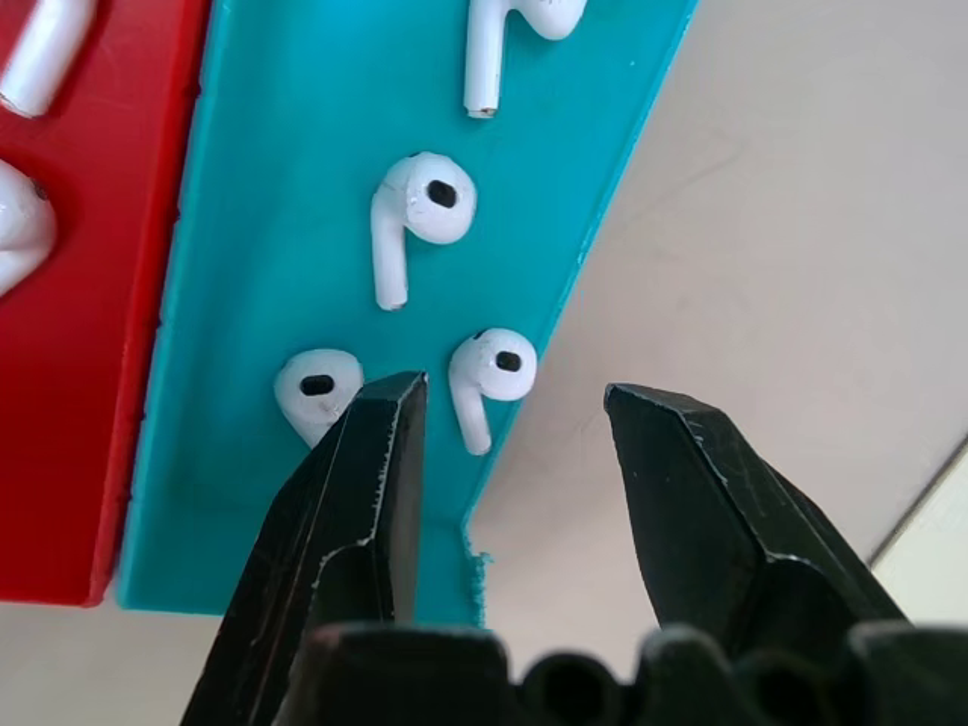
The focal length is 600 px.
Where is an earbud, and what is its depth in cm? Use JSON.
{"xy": [425, 195], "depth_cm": 11.1}
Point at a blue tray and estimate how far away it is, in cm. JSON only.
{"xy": [324, 89], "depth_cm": 10.4}
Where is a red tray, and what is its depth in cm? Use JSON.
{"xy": [96, 182], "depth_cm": 10.1}
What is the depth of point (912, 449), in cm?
19.6
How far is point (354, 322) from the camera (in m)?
0.125
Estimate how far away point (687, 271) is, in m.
0.145
